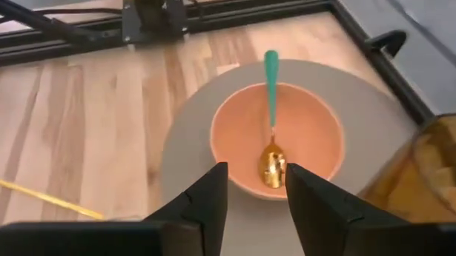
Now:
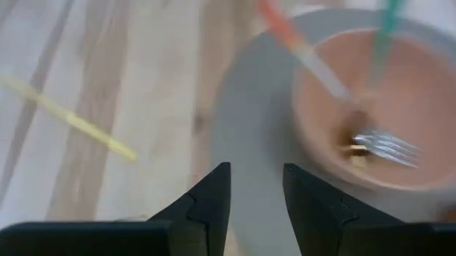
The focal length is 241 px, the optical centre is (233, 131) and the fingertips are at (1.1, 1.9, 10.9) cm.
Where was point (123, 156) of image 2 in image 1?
[91, 217]
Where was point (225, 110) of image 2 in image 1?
[171, 162]
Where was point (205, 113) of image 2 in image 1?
[156, 168]
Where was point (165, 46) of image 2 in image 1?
[117, 122]
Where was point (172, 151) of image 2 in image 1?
[132, 205]
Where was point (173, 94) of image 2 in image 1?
[128, 159]
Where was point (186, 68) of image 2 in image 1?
[136, 137]
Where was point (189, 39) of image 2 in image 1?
[136, 112]
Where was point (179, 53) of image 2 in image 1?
[129, 125]
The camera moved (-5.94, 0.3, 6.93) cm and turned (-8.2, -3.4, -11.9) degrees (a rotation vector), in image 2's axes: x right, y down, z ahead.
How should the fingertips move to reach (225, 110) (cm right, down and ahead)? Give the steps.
Match in image 1: (171, 162)
Lens distortion: small
Without the rotation = (171, 162) rotated by (8.2, 3.4, 11.9) degrees = (185, 116)
Disparity in x = 185 - 225 = -40 px
Pixels from centre = 185 - 233 = -48 px
Depth = (focal length * move right - pixels from centre * move ahead) / disparity = (241 * (-5.94) - (-48) * 6.93) / (-40) = (-1431.54 - (-332.64)) / (-40) = -1098.9 / (-40) = 27.5 cm
Right of the camera = (x - centre x) * depth / focal length = (225 - 233) * 27.5 / 241 = -0.9 cm
Down from the camera = (y - centre y) * depth / focal length = (110 - 131) * 27.5 / 241 = -2.4 cm
Offset = (right, down, depth) - fingertips = (-0.9, -2.4, 27.5) - (1.1, 1.9, 10.9) = (-2.0, -4.3, 16.6) cm
If I closed now, would that point be between the fingertips? no
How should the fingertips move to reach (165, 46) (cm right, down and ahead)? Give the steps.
Match in image 1: (117, 122)
Lens distortion: small
Without the rotation = (117, 122) rotated by (8.2, 3.4, 11.9) degrees = (140, 66)
Disparity in x = 140 - 165 = -25 px
Pixels from centre = 140 - 233 = -93 px
Depth = (focal length * move right - pixels from centre * move ahead) / disparity = (241 * (-5.94) - (-93) * 6.93) / (-25) = (-1431.54 - (-644.49)) / (-25) = -787.05 / (-25) = 31.5 cm
Right of the camera ~ -9.0 cm
Down from the camera ~ -11.2 cm
Offset = (right, down, depth) - fingertips = (-9.0, -11.2, 31.5) - (1.1, 1.9, 10.9) = (-10.1, -13.1, 20.6) cm
If I closed now, would that point be between the fingertips? no
